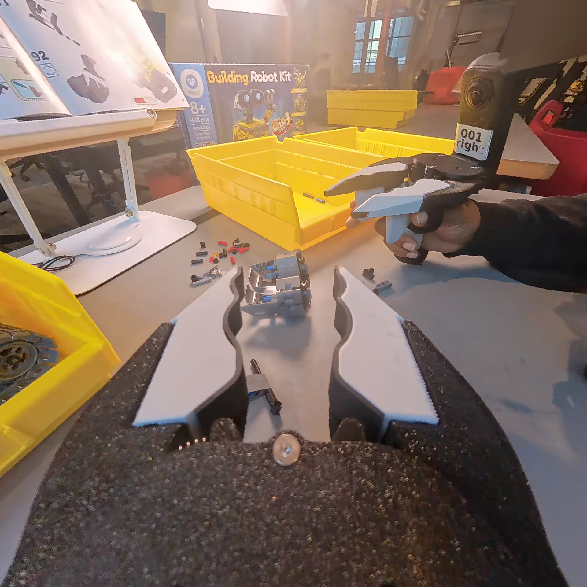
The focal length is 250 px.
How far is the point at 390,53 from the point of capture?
12.552ft

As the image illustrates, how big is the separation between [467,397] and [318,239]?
1.109ft

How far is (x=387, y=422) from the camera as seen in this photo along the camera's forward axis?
0.204 ft

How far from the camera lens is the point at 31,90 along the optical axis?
9.37 inches

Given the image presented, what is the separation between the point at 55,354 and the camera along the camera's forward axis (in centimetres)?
21.7

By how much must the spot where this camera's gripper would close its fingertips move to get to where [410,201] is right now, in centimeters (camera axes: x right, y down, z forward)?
(10.5, -6.8, 6.8)

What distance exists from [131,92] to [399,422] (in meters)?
0.457

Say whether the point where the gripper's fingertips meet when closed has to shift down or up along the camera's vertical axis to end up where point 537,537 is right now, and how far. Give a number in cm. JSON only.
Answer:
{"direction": "down", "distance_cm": 5.8}

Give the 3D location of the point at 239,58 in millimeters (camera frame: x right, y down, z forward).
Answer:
(-117, -508, 533)

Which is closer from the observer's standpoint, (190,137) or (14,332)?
(14,332)

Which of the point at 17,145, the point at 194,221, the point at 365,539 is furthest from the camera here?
the point at 194,221

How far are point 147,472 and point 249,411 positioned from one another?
6.14 inches

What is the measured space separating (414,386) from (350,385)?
18 millimetres

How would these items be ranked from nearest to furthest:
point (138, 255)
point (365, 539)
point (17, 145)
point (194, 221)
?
1. point (365, 539)
2. point (17, 145)
3. point (138, 255)
4. point (194, 221)

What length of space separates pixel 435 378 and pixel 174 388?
7.5cm

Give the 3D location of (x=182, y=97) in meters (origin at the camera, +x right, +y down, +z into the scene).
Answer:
(-0.174, -0.307, 0.386)

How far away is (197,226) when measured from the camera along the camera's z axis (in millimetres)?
444

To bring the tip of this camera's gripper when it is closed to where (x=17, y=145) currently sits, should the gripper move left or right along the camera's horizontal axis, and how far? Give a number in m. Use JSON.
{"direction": "left", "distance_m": 0.263}

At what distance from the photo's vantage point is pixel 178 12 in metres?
0.466

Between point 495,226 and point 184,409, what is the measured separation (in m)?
0.376

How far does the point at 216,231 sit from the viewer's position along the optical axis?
1.405 feet

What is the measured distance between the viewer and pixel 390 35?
386.3cm

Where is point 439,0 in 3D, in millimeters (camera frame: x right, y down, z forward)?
(2203, -4413, 3708)

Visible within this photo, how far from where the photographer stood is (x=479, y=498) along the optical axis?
4.9cm

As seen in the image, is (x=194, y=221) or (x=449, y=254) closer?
(x=449, y=254)

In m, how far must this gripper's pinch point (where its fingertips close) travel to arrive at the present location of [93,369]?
0.163

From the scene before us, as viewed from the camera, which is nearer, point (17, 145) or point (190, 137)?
point (17, 145)
